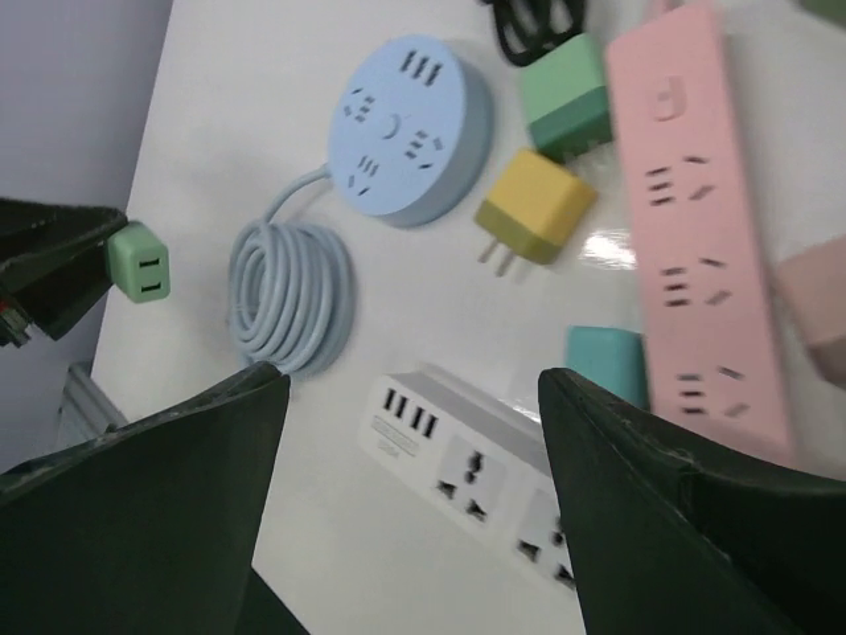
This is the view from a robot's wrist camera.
### If things can only be pushed leftward in the camera's view, which of the white power strip or the teal plug @ (606, 356) should be pushed to widen the gap between them?
The white power strip.

### A curtain drawn sideways across the camera's view hides the teal plug @ (606, 356) sooner than the white power strip. Was it drawn from the right or left?
Right.

### Would pushing the yellow plug @ (533, 211) away from the green plug @ (136, 254) send it rightward in this image?
Yes.

### If someone at the camera is told to take the rightmost of the two, which do they pick, the round blue socket hub or the green plug @ (136, 254)?
The round blue socket hub.

### If you crop this photo a little at a time from the bottom edge, which of the round blue socket hub or the teal plug @ (606, 356) gets cut off first?
The teal plug.

### With y measured downward from the top of the image, whose center has the higher y number, the green plug @ (136, 254) or the teal plug @ (606, 356)?
The teal plug.

